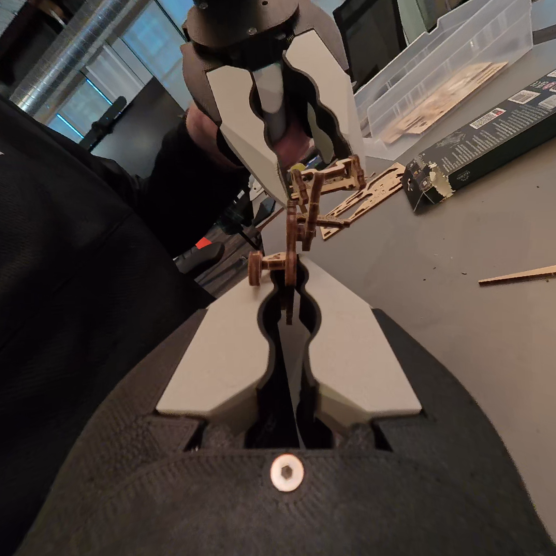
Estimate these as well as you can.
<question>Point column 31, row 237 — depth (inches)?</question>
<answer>7.7 in</answer>
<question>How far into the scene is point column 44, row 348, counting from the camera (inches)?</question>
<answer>6.8 in</answer>
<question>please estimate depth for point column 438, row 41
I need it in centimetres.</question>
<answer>57.3 cm</answer>
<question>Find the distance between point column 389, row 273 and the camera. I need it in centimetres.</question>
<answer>29.8 cm</answer>
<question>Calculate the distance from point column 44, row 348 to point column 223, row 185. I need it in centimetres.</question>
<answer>23.0 cm</answer>
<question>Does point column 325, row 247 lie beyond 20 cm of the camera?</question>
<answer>yes</answer>
